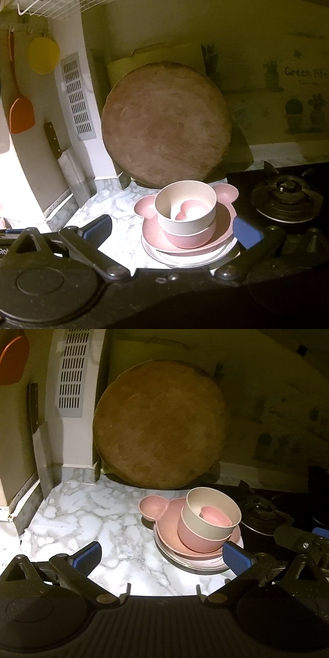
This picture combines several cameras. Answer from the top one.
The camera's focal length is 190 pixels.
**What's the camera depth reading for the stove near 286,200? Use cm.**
36.2

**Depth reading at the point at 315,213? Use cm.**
30.9

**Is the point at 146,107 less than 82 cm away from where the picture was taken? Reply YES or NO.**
YES.

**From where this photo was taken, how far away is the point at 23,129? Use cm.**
39.7

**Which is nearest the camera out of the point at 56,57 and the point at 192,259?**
point at 192,259

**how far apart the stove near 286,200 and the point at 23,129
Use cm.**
68.6

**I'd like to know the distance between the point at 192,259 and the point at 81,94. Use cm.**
55.7

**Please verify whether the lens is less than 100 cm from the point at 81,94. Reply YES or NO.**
YES.

